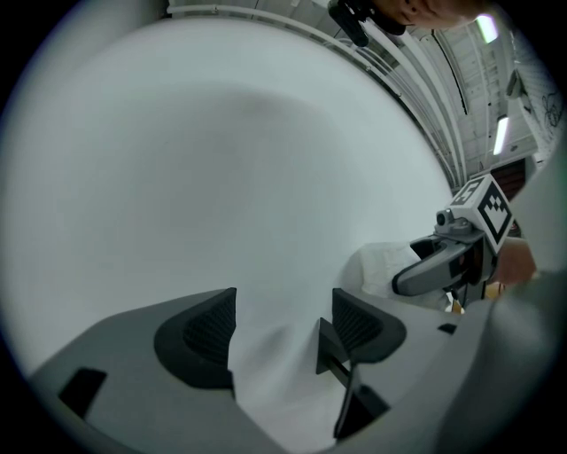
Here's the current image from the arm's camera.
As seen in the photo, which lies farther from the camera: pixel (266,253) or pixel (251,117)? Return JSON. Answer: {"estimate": "pixel (251,117)"}
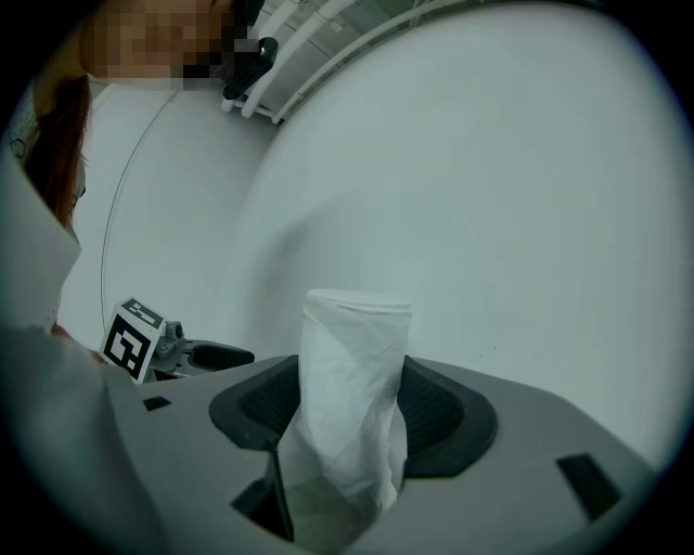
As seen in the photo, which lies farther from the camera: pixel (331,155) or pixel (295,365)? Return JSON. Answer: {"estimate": "pixel (331,155)"}
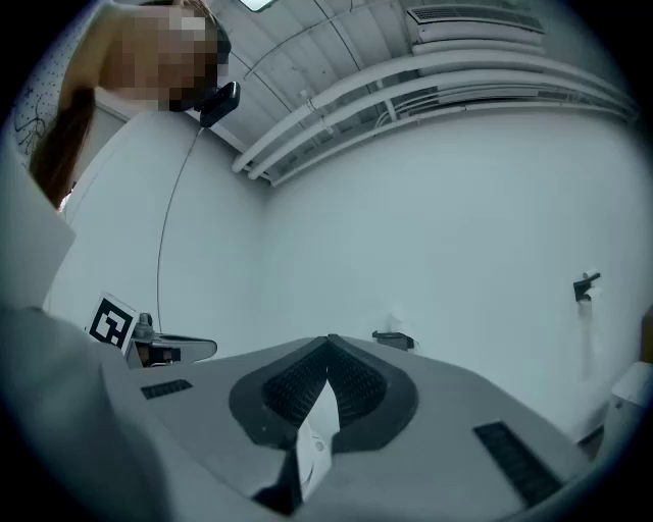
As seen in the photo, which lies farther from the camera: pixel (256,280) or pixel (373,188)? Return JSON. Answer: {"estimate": "pixel (256,280)"}
